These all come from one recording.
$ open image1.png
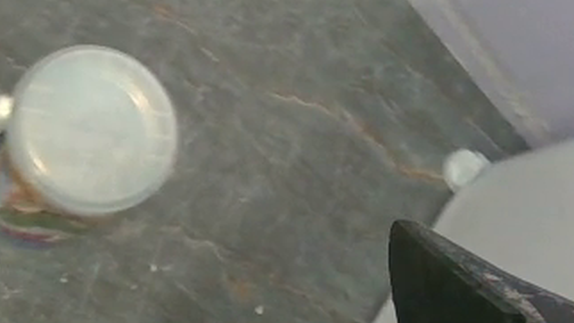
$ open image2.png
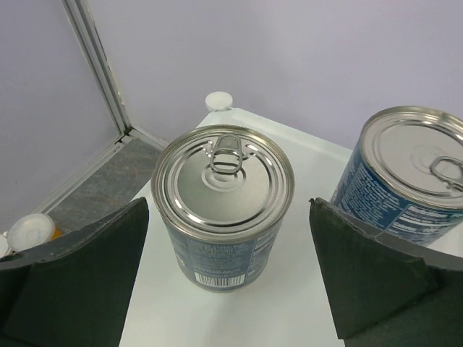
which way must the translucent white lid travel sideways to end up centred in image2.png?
right
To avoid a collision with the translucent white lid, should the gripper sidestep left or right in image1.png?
right
